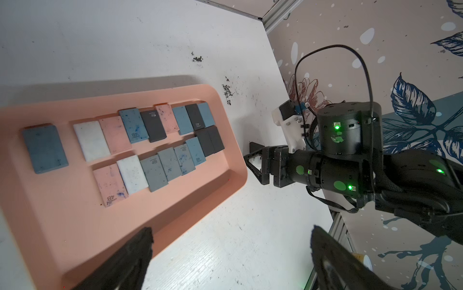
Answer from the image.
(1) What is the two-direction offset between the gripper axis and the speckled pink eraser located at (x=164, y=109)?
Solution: 107mm left, 12mm up
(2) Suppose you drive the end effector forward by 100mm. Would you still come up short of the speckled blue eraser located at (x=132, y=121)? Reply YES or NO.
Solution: YES
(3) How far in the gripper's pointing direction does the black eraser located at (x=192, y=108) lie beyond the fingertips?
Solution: 229mm
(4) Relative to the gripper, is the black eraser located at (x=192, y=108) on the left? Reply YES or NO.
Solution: YES
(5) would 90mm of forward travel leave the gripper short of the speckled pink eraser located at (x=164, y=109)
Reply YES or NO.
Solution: YES
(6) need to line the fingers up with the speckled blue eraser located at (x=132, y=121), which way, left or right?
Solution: left
